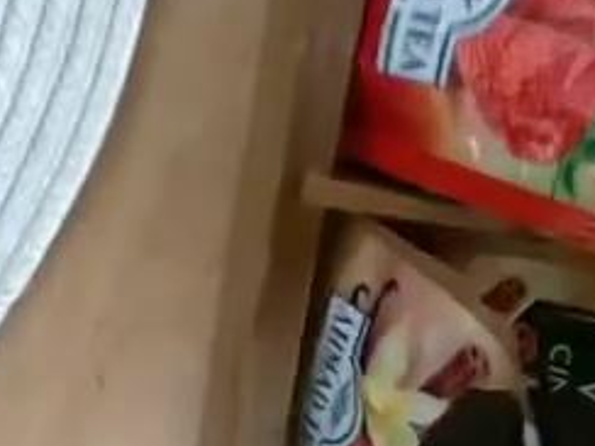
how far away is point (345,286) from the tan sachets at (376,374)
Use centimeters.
Estimated: 1.5 centimeters.
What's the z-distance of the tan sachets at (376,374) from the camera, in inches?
Roughly 4.8 inches from the viewpoint.
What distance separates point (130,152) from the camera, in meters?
The camera is 0.160 meters from point (130,152).
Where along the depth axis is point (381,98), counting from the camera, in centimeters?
Depth: 11.6 centimeters.
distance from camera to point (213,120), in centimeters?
16.1 centimeters or so.
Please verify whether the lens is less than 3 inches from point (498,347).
Nope
